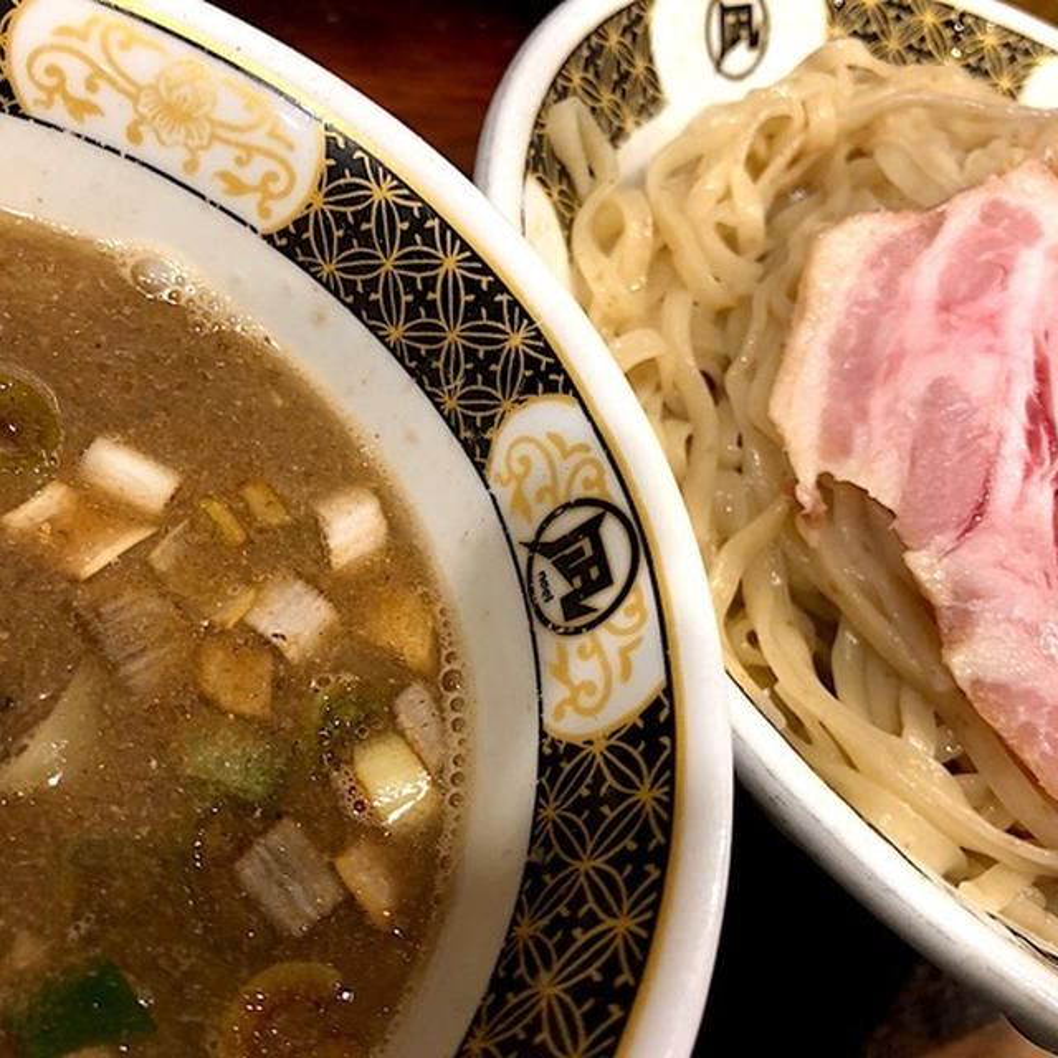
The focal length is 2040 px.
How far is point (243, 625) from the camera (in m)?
0.279
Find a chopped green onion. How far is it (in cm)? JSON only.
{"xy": [232, 757], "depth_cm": 26.8}
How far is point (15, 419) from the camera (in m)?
0.286
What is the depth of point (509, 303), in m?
0.277
